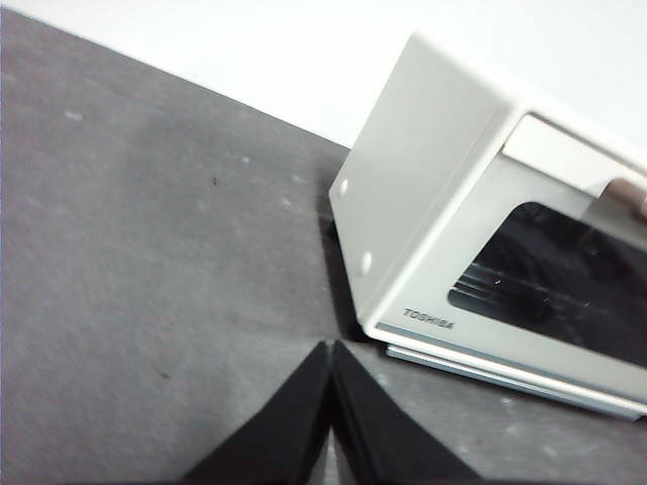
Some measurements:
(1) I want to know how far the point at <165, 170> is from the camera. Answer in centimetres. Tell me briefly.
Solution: The z-distance from the camera to the point at <165, 170> is 43.5cm.
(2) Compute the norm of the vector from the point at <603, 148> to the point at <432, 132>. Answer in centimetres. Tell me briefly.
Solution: The distance of the point at <603, 148> from the point at <432, 132> is about 10.1cm.
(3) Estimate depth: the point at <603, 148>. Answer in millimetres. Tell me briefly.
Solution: The distance from the camera to the point at <603, 148> is 258mm.
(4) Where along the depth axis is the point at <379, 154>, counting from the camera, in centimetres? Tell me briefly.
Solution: The camera sees the point at <379, 154> at a depth of 38.6cm.
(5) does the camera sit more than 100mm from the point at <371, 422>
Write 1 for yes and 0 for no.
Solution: 0
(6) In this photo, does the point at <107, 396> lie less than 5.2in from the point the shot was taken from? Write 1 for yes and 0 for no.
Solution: 0
